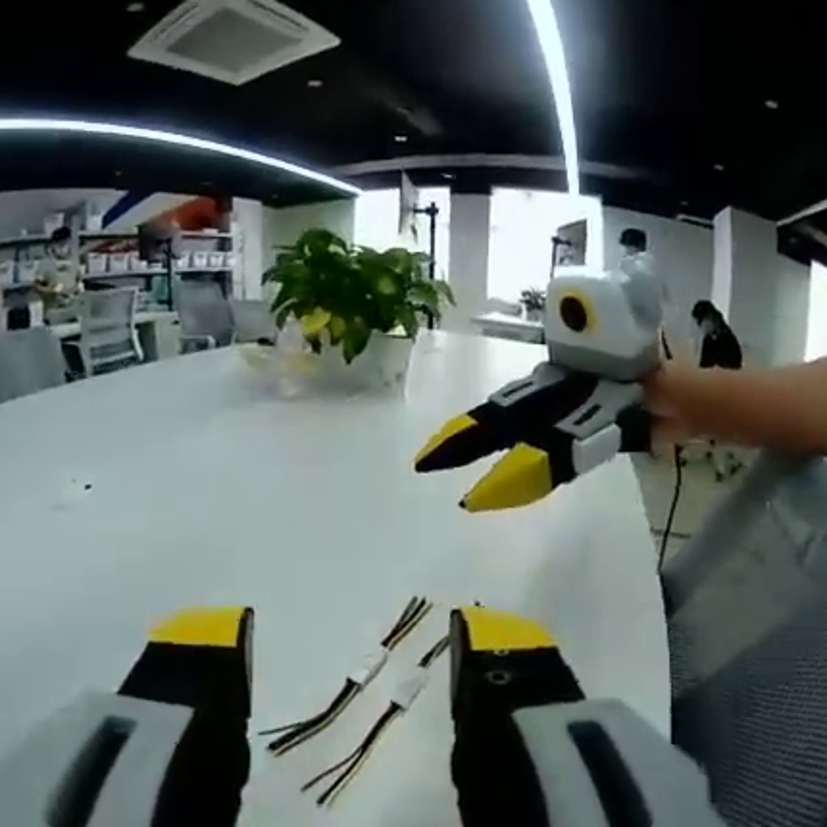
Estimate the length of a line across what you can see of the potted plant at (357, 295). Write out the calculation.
Physical span: about 32.3 cm
Edges: (286, 247), (417, 336)
Span in the image = sqrt((417 - 286)^2 + (336 - 247)^2) = 158 px
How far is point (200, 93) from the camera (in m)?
2.641
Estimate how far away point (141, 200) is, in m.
4.782
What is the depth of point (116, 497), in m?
0.394
